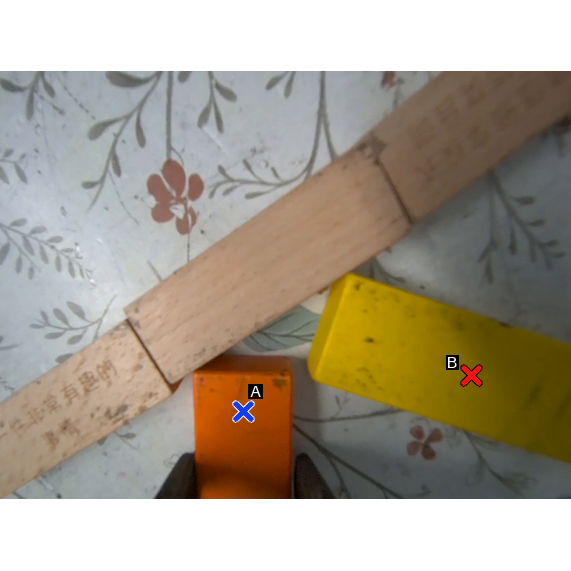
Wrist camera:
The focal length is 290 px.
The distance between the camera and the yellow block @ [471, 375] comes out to 7.7 centimetres.
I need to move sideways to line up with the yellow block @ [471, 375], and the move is 6.0 centimetres to the right.
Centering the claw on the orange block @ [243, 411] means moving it 0.2 centimetres to the left and 2.6 centimetres up.
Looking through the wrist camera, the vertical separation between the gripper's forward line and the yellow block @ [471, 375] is 3.8 centimetres up.
